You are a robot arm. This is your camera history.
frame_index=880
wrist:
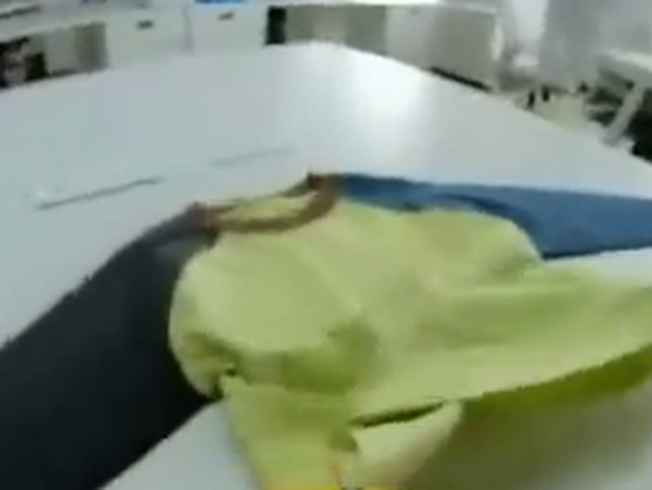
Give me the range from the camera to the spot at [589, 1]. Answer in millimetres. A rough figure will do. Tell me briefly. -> Looks like 3830mm.
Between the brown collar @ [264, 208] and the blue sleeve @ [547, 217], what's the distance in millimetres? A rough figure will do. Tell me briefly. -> Just about 261mm.
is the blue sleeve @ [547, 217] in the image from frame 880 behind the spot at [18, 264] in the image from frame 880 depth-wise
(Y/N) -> Y
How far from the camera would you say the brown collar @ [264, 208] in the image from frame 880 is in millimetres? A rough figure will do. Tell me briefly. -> 451mm.
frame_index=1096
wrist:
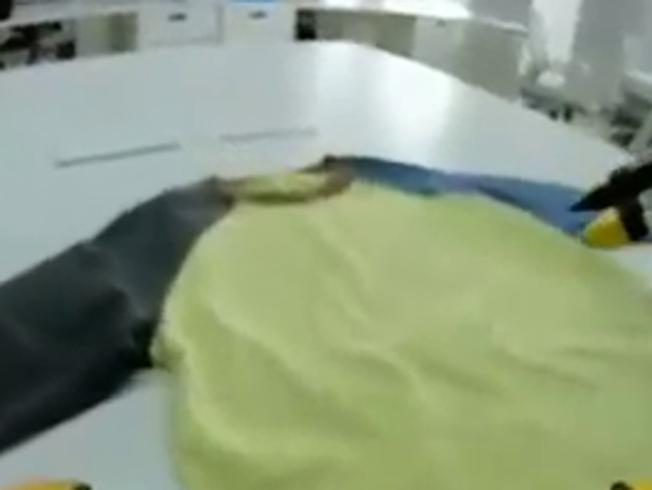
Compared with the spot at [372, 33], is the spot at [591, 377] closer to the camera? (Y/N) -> Y
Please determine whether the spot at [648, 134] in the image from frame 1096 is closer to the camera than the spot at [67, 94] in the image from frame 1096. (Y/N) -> N
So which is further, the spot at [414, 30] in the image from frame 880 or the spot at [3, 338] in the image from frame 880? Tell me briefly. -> The spot at [414, 30] in the image from frame 880, it's more distant.
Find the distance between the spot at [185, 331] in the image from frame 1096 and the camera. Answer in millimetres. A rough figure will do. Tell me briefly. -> Depth: 280mm.
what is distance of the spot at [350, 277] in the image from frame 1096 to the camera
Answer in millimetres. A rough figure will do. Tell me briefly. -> The depth is 342mm.
